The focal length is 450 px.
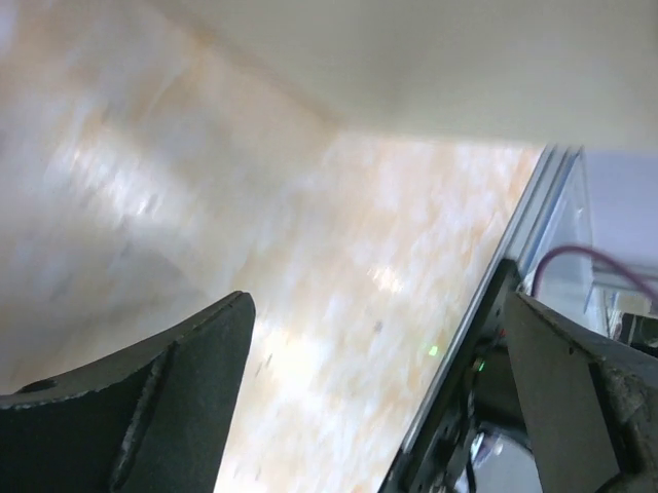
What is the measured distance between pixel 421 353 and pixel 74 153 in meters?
0.223

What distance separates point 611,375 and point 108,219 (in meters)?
0.135

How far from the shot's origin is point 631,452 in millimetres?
70

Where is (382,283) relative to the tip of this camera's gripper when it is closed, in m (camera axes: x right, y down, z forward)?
(0.013, 0.001, 0.093)

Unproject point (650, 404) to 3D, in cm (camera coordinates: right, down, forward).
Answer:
(5.1, 2.5, 6.5)

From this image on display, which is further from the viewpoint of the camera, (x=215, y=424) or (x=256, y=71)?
(x=256, y=71)

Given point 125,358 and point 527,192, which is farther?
point 527,192

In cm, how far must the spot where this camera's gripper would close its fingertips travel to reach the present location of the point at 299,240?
5.7

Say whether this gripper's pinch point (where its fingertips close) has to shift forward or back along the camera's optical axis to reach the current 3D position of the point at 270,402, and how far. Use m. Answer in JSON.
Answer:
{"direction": "forward", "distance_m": 0.046}

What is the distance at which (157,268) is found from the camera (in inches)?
5.90

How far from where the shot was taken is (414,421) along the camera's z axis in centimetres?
28.9

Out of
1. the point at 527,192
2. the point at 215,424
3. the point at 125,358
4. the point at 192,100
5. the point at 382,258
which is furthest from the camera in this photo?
the point at 527,192

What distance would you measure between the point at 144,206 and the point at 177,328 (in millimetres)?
48

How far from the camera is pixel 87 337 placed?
0.452 feet

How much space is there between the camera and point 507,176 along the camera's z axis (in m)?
0.343

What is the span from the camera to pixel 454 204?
0.287 meters

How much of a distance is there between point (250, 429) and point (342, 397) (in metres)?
0.058

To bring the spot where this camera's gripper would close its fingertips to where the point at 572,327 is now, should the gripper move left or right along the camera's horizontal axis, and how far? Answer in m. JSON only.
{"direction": "right", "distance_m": 0.045}

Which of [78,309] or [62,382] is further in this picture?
[78,309]

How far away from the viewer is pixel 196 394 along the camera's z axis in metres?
0.109

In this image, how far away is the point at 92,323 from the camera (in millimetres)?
138

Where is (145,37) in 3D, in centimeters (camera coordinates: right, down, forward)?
(-5.4, -6.2, 13.7)

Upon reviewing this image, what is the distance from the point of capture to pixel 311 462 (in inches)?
8.65

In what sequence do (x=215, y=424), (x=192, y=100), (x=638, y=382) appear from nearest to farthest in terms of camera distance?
(x=638, y=382), (x=215, y=424), (x=192, y=100)

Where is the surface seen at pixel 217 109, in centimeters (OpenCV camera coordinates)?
(-3.8, -4.7, 15.7)

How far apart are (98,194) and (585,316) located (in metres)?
0.674

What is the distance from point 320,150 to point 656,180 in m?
0.456
